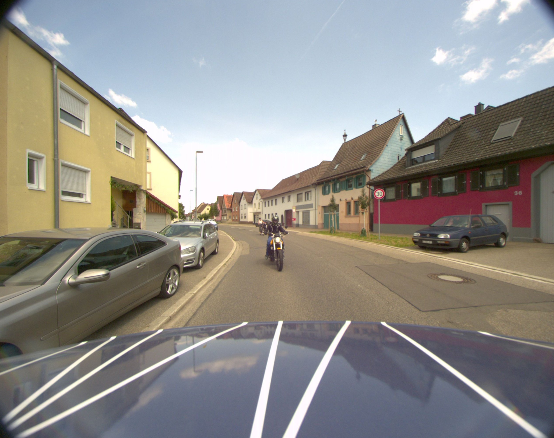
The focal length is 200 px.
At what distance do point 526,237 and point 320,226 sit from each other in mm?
17808

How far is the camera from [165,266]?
393 centimetres

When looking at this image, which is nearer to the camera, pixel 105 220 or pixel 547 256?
pixel 547 256

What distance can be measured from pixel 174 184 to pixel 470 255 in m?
24.3

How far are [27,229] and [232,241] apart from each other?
420 inches

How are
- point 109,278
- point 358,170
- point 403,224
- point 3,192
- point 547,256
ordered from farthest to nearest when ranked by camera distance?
point 358,170 → point 403,224 → point 547,256 → point 3,192 → point 109,278

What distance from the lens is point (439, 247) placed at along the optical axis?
7.47 m

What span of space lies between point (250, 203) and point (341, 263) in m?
50.7

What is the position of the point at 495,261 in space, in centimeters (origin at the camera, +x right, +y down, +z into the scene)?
(718, 141, 640)

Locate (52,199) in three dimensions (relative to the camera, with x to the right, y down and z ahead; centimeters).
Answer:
(-736, -62, 674)

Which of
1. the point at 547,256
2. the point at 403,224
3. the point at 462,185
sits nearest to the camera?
the point at 547,256

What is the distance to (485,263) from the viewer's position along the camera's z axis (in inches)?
248

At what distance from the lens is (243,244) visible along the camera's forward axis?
14.1 meters

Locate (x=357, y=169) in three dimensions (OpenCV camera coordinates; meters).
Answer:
(7.86, -4.78, 19.21)

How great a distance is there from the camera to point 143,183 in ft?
40.3

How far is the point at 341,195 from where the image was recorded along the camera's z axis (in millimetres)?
22354

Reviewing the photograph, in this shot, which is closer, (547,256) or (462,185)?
(547,256)

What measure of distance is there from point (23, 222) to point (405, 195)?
19515 mm

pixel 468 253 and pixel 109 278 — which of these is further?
pixel 468 253

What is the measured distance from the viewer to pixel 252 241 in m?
15.4

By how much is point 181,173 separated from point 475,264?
24530 mm

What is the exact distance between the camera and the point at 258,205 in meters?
48.9

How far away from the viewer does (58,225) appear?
7.06 meters
